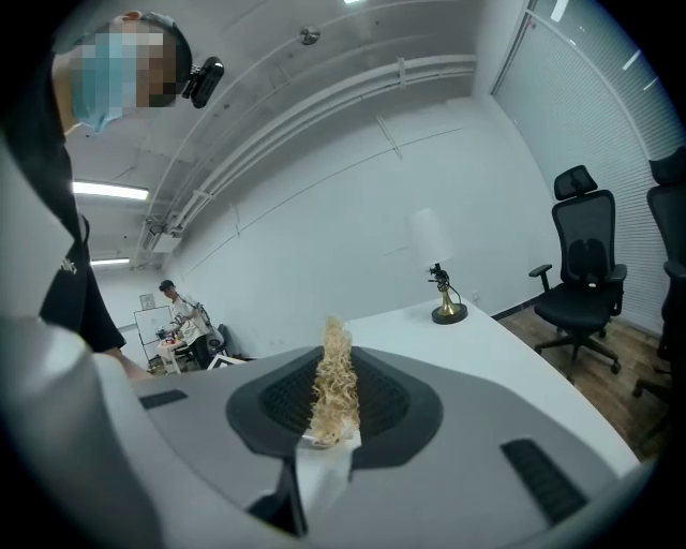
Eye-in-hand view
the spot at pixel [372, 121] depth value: 1.59 m
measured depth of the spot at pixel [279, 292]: 2.15 m
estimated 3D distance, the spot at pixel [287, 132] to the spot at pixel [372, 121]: 1.05 m
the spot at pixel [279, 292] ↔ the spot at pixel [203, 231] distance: 2.36 m
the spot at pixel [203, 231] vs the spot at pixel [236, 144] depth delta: 0.75 m
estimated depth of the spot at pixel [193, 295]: 3.02 m
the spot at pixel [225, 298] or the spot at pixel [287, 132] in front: the spot at pixel [287, 132]
